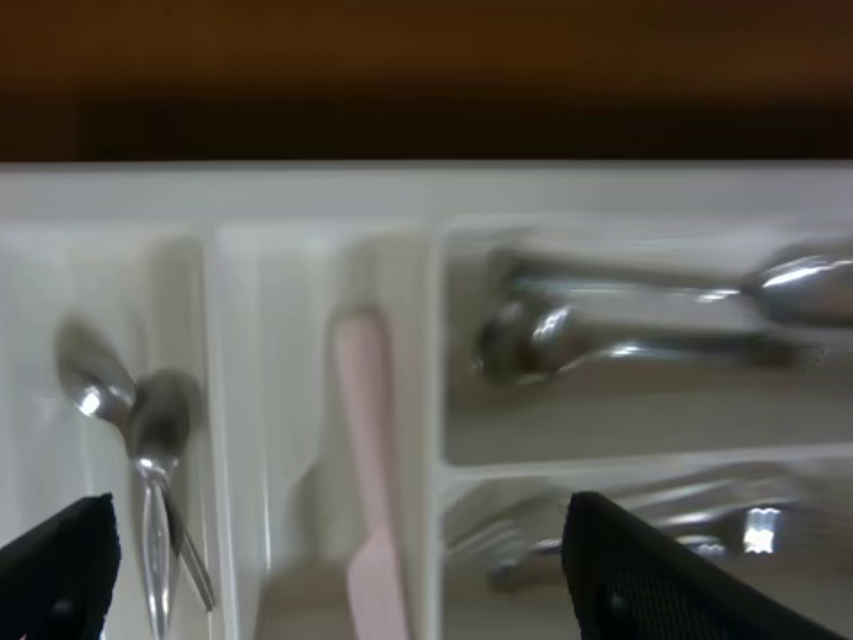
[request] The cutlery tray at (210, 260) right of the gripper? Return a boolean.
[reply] false
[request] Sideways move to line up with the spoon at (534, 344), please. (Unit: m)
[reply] right 0.084 meters
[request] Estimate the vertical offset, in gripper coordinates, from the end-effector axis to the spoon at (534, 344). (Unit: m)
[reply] down 0.050 meters
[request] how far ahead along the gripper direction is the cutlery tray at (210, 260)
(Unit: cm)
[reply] 13.0 centimeters
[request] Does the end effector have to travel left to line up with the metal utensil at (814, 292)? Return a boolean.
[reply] false
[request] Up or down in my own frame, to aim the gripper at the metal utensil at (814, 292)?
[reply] down
